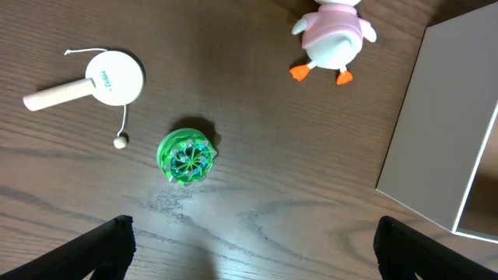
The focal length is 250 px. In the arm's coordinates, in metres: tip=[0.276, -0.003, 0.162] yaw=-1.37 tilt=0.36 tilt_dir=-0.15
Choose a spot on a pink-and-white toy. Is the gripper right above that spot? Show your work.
Pink-and-white toy: at (334, 28)
Where the gripper would land: (229, 152)
Error right in the image ≈ 0.088 m
Error up in the image ≈ 0.116 m
Image right, in the arm's axes = (cos(yaw), sin(yaw)) = (cos(-1.37), sin(-1.37)) = (0.199, -0.980)
Image up, in the arm's axes = (-sin(yaw), cos(yaw)) = (0.980, 0.199)
Move = error right · image right + error up · image up = 0.088 · (0.199, -0.980) + 0.116 · (0.980, 0.199) = (0.131, -0.063) m
New position = tip + move = (0.276, -0.003) + (0.131, -0.063) = (0.407, -0.066) m
Length of the move = √(0.131² + (-0.063)²) = 0.145 m
Lined up (within 0.02 m)? 0.145 ≥ 0.02, so no
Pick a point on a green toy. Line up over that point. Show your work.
Green toy: at (187, 152)
Where the gripper would land: (229, 152)
Error right in the image ≈ -0.038 m
Error up in the image ≈ 0.007 m
Image right, in the arm's axes = (cos(yaw), sin(yaw)) = (cos(-1.37), sin(-1.37)) = (0.199, -0.980)
Image up, in the arm's axes = (-sin(yaw), cos(yaw)) = (0.980, 0.199)
Move = error right · image right + error up · image up = -0.038 · (0.199, -0.980) + 0.007 · (0.980, 0.199) = (-0.001, 0.039) m
New position = tip + move = (0.276, -0.003) + (-0.001, 0.039) = (0.275, 0.036) m
Length of the move = √((-0.001)² + 0.039²) = 0.039 m
Lined up before the move (within 0.02 m)? 0.039 ≥ 0.02, so no
